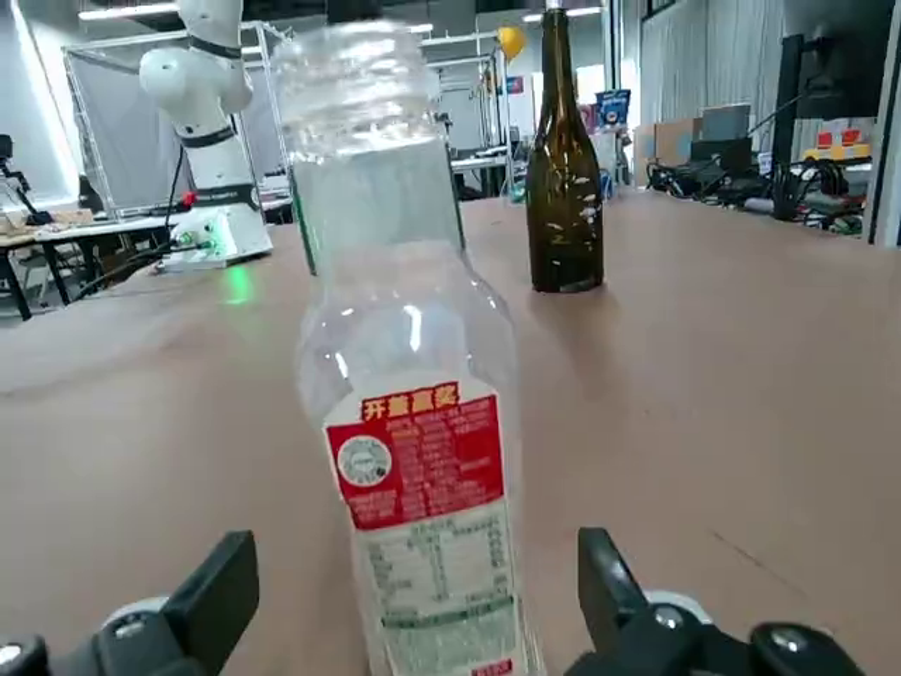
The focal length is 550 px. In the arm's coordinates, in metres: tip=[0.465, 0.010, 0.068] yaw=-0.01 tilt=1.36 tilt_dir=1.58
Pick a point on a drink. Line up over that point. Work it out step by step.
Drink: pixel (408, 424)
Spot straight below the gripper: (422, 531)
Offset right in the image ~ 0.003 m
Offset up in the image ~ -0.016 m (measured in the arm's xy plane; from this camera angle, the point appears above the landing spot)
Image right, in the arm's axes = (cos(yaw), sin(yaw)) = (cos(-0.01), sin(-0.01)) = (1.000, -0.010)
Image up, in the arm's axes = (-sin(yaw), cos(yaw)) = (0.010, 1.000)
Move = offset right * image right + offset up * image up = 0.003 * (1.000, -0.010) + (-0.016) * (0.010, 1.000) = (0.003, -0.016) m
Goal = tip + move = (0.465, 0.010) + (0.003, -0.016) = (0.468, -0.006) m
Distance to move = sqrt(0.003**2 + (-0.016)**2) = 0.016 m
Lined up already (within 0.02 m)? 0.016 < 0.02, so yes
